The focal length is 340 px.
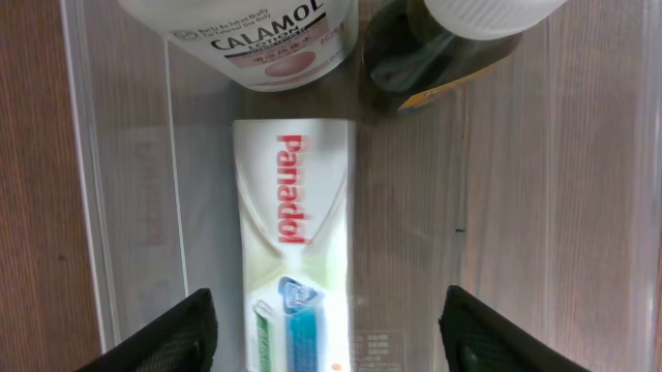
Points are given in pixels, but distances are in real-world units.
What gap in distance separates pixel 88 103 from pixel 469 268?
23.1cm

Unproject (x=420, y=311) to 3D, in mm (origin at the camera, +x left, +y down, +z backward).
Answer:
(-48, 69, -184)

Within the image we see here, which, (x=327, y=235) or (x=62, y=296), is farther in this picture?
(x=62, y=296)

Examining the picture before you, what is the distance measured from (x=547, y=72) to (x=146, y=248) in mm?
236

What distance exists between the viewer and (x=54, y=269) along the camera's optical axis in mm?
203

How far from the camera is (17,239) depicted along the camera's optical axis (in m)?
0.203

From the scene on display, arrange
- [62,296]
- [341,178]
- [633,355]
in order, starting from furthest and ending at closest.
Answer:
[62,296] → [633,355] → [341,178]

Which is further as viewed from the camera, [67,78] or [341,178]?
[67,78]

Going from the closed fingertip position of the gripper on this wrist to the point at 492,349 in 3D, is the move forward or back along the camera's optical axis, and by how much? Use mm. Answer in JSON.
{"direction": "back", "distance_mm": 28}

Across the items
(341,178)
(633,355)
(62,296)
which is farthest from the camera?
(62,296)

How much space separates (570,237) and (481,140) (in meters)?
0.069

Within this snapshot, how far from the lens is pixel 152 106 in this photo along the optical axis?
18.5 centimetres

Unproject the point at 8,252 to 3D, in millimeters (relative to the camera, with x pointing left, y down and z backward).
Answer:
(199, 41, -205)

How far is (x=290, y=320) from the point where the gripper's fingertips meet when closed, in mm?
71

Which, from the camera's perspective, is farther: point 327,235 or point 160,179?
point 160,179

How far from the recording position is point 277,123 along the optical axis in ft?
0.488

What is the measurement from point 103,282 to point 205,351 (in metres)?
0.154

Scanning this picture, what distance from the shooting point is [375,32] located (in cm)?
11.1

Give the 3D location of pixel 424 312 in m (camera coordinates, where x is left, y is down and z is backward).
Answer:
(-0.050, 0.069, -0.184)

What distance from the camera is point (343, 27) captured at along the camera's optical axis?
135 mm

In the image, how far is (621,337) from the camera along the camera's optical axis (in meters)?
0.177

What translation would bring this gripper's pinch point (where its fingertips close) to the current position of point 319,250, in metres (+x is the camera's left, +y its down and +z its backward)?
(0.005, -0.005, -0.057)

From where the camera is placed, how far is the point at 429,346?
186 millimetres

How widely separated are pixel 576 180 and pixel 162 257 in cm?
22.9

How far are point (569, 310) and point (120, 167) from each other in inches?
10.23

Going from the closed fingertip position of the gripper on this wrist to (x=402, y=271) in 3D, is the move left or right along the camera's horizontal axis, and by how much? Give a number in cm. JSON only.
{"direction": "right", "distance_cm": 3.9}

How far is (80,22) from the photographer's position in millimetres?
183
